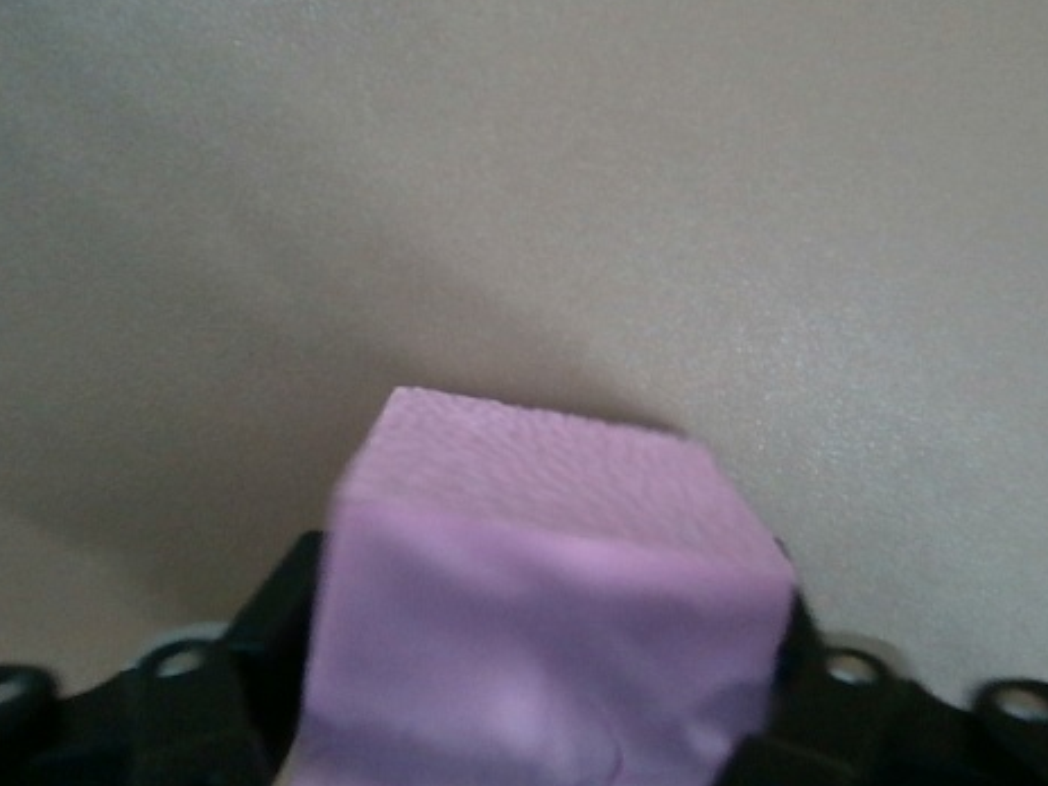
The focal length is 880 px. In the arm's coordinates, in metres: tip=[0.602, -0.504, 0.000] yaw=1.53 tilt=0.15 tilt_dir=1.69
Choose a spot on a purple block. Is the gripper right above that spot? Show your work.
Purple block: at (552, 615)
Spot straight below the gripper: (541, 600)
Offset right in the image ≈ -0.003 m
Offset up in the image ≈ 0.022 m
Image right, in the arm's axes = (cos(yaw), sin(yaw)) = (cos(1.53), sin(1.53)) = (0.041, 0.999)
Image up, in the arm's axes = (-sin(yaw), cos(yaw)) = (-0.999, 0.041)
Move = offset right * image right + offset up * image up = -0.003 * (0.041, 0.999) + 0.022 * (-0.999, 0.041) = (-0.022, -0.002) m
New position = tip + move = (0.602, -0.504) + (-0.022, -0.002) = (0.580, -0.506) m
Distance to move = sqrt((-0.022)^2 + (-0.002)^2) = 0.022 m
Lined up (within 0.02 m)? 0.022 >= 0.02, so no
